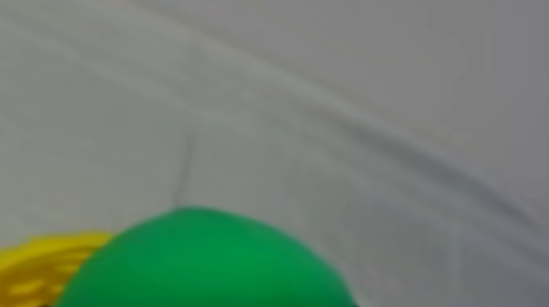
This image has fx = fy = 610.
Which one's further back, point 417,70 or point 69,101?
Point 417,70
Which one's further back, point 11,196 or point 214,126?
Point 214,126
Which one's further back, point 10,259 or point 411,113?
Point 411,113
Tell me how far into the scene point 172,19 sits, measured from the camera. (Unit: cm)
40.7 centimetres
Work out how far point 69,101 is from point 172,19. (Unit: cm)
10.5 centimetres
